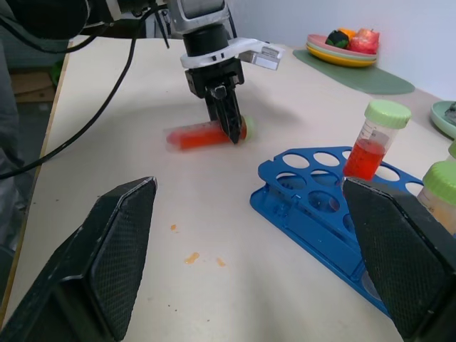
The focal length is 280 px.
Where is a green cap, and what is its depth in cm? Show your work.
Pixel: (390, 114)
Edges: (368, 107), (408, 120)
Size in the image = sqrt((408 - 368)**2 + (120 - 107)**2) = 42 px
True size ~ 3.2 cm
Depth = focal length * true size / size in the image = 280 * 3.2 / 42 = 21.3 cm
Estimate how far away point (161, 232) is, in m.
0.24
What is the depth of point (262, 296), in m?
0.20
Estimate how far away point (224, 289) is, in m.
0.20
